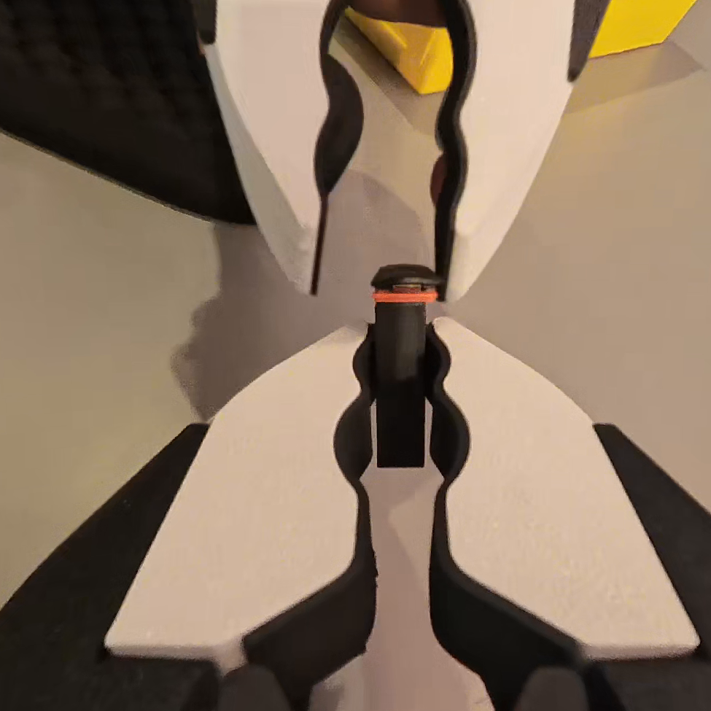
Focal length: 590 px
### Could you estimate how far point (569, 71) is from the camera?
Options: 6 centimetres | 26 centimetres | 12 centimetres
12 centimetres

### Figure out whether point (110, 570) or point (29, 437) is nearer the camera.
Options: point (29, 437) | point (110, 570)
point (110, 570)

### Given point (109, 172) and point (527, 135), return the one closer to the camera.
Options: point (109, 172) | point (527, 135)
point (527, 135)

### Can you tell how far point (389, 569) is from the camera?
Options: 19 centimetres | 9 centimetres
19 centimetres

### What's the depth of point (52, 336) in this frame?
Options: 21 centimetres | 29 centimetres
21 centimetres

### Measure point (569, 71) to point (110, 570), straight line.
Options: 7 centimetres | 24 centimetres | 13 centimetres
13 centimetres

### What's the straight distance from point (52, 336) over to point (527, 135)?
Options: 16 centimetres | 29 centimetres
16 centimetres

